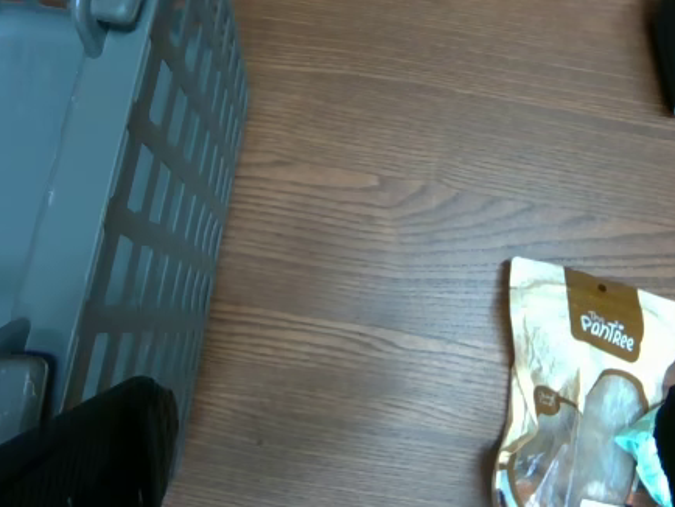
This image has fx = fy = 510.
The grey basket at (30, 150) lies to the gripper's left.
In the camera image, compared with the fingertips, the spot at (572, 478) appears lower.
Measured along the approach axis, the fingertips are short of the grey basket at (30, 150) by 29.9 centimeters.
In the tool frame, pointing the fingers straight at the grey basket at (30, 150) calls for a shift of 29.2 centimeters to the left and 4.2 centimeters down.
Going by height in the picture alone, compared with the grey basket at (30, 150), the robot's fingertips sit lower.
